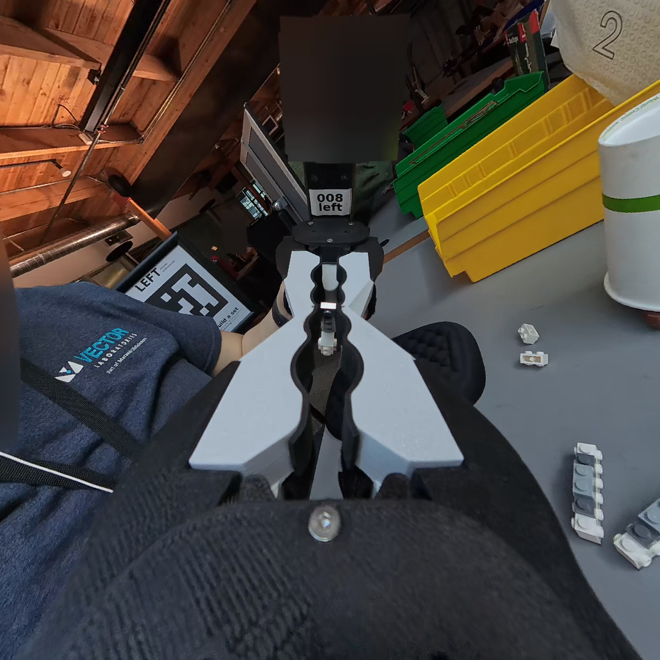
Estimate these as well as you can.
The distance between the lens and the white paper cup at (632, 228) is 17 cm.
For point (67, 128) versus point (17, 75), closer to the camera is point (17, 75).
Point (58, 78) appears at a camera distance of 309 cm.
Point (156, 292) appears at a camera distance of 74 cm.
